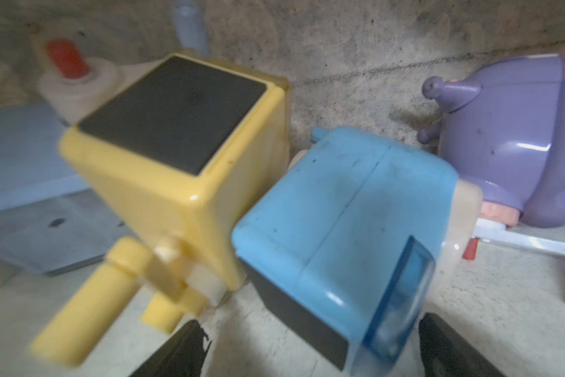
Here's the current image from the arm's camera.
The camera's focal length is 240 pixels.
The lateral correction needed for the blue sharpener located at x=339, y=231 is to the right.
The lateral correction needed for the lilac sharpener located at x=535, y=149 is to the right.
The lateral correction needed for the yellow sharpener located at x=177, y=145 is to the left.
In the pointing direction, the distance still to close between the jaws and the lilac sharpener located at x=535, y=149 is 38 mm.
